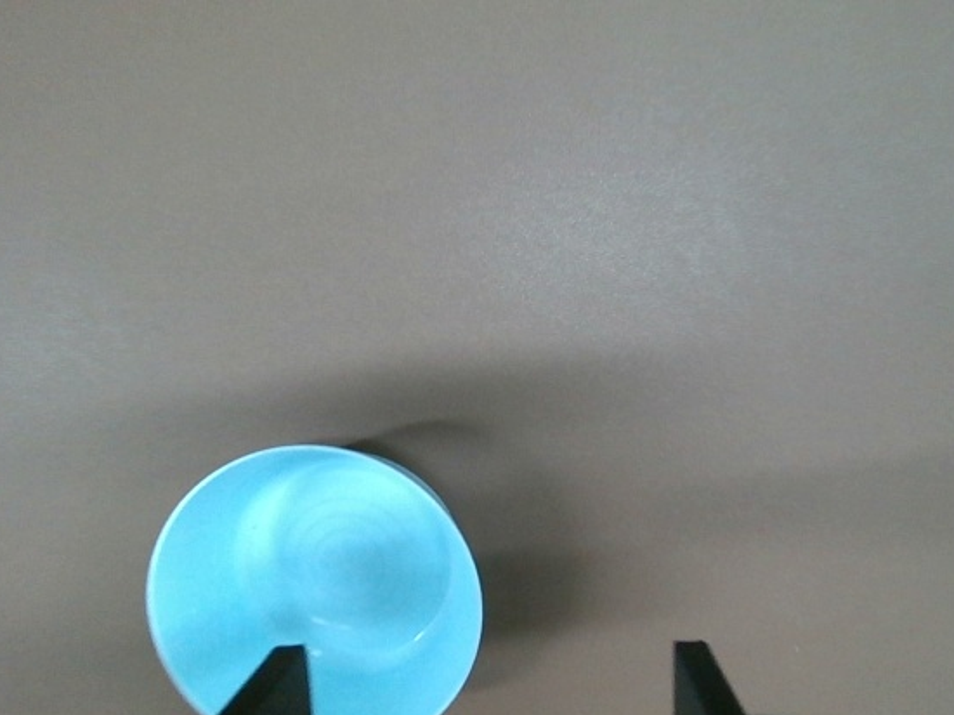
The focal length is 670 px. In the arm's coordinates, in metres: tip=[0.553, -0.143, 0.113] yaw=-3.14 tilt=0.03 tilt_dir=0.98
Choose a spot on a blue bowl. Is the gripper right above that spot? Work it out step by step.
Blue bowl: at (318, 547)
Spot straight below the gripper: (512, 519)
Error right in the picture: about -0.081 m
Error up in the picture: about -0.009 m
Picture right, in the arm's axes = (cos(yaw), sin(yaw)) = (cos(-3.14), sin(-3.14)) = (-1.000, -0.002)
Picture up, in the arm's axes = (-sin(yaw), cos(yaw)) = (0.002, -1.000)
Move = error right * picture right + error up * picture up = -0.081 * (-1.000, -0.002) + (-0.009) * (0.002, -1.000) = (0.081, 0.009) m
Goal = tip + move = (0.553, -0.143) + (0.081, 0.009) = (0.634, -0.134) m
Length of the move = sqrt(0.081^2 + 0.009^2) = 0.081 m
Lined up (within 0.02 m)? 0.081 >= 0.02, so no
